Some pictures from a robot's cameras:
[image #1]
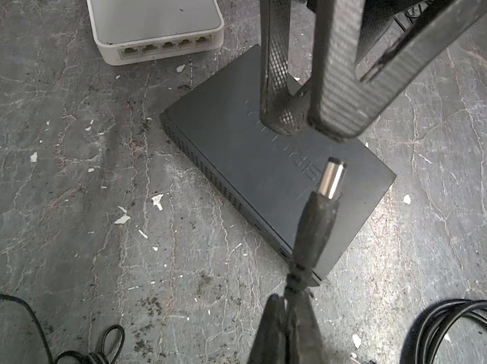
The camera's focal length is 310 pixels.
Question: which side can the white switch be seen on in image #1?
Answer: left

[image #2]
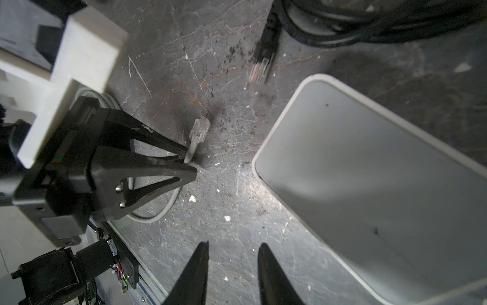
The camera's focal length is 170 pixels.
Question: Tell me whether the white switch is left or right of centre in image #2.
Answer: right

